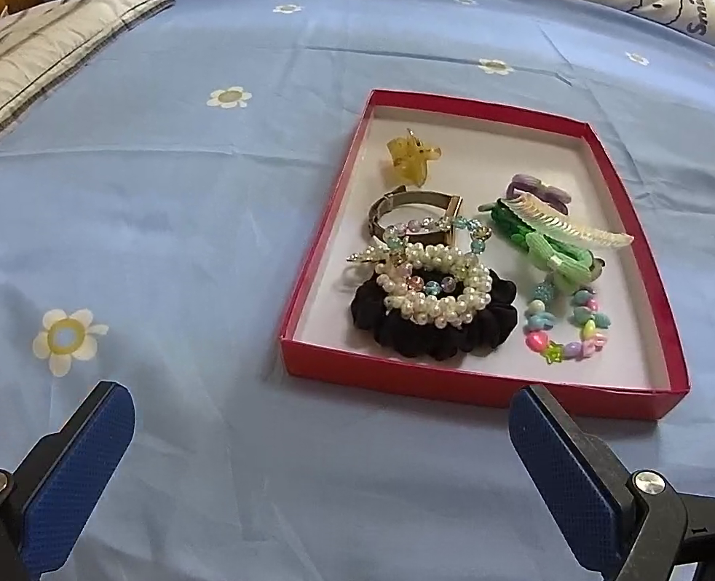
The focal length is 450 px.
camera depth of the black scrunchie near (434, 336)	8.6in
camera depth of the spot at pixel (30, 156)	13.7in
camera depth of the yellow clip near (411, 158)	12.6in
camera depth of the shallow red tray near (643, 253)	10.1in
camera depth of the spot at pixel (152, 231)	11.2in
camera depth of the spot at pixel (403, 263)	9.0in
